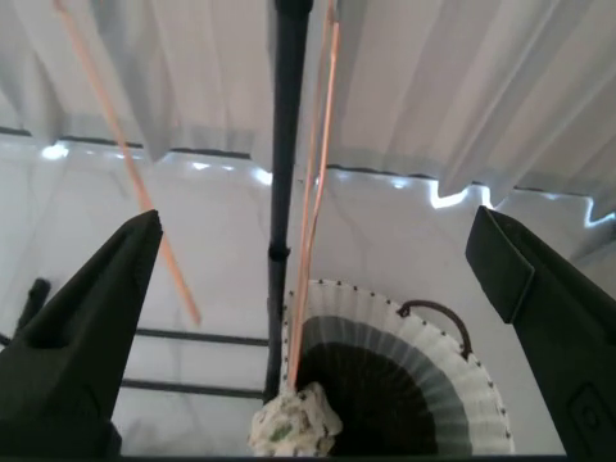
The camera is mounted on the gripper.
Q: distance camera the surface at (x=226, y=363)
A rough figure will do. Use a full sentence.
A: The camera sees the surface at (x=226, y=363) at a depth of 1.2 meters.
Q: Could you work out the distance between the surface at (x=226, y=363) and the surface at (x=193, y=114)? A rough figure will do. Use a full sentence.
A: The straight-line distance between the surface at (x=226, y=363) and the surface at (x=193, y=114) is 0.8 meters.
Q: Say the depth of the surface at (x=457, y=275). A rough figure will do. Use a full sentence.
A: The photo places the surface at (x=457, y=275) at a depth of 1.4 meters.
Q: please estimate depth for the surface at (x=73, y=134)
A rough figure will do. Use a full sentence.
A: The estimated depth of the surface at (x=73, y=134) from the camera is 1.4 meters.
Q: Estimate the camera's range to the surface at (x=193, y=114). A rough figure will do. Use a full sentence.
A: The camera sees the surface at (x=193, y=114) at a depth of 1.4 meters.
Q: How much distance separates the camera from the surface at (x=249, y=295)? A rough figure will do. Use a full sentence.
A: From the viewpoint of this photo, the surface at (x=249, y=295) is 1.3 meters away.
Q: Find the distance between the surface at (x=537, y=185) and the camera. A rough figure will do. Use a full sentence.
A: The surface at (x=537, y=185) lies at roughly 1.5 meters from the camera.
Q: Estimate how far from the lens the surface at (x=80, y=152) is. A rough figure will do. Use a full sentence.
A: The surface at (x=80, y=152) has a depth from the camera of 1.4 meters.
